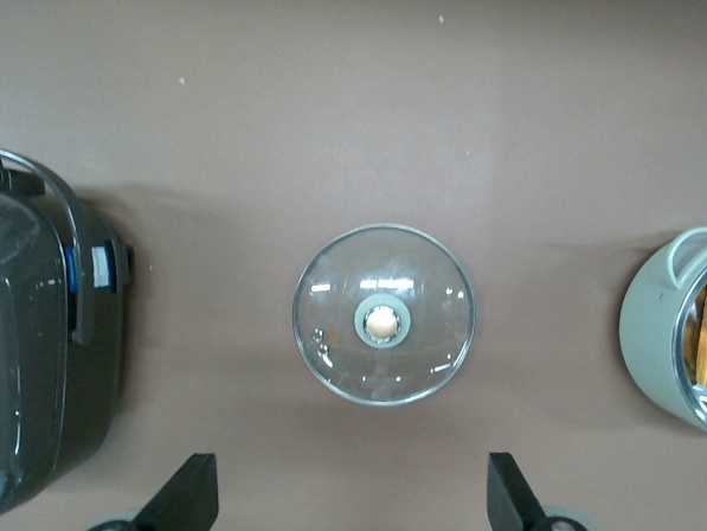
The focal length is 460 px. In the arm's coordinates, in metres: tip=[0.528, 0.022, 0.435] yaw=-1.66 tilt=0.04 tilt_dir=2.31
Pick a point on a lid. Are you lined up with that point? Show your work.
Lid: at (383, 318)
Where the gripper would land: (384, 298)
Offset right in the picture ≈ -0.001 m
Offset up in the picture ≈ -0.019 m
Picture right, in the arm's axes = (cos(yaw), sin(yaw)) = (cos(-1.66), sin(-1.66)) = (-0.089, -0.996)
Picture up, in the arm's axes = (-sin(yaw), cos(yaw)) = (0.996, -0.089)
Move = offset right · picture right + offset up · picture up = -0.001 · (-0.089, -0.996) + (-0.019) · (0.996, -0.089) = (-0.019, 0.003) m
Target = tip + move = (0.528, 0.022) + (-0.019, 0.003) = (0.509, 0.025) m
Length of the move = √((-0.019)² + 0.003²) = 0.019 m
Lined up (within 0.02 m)? 0.019 < 0.02, so yes
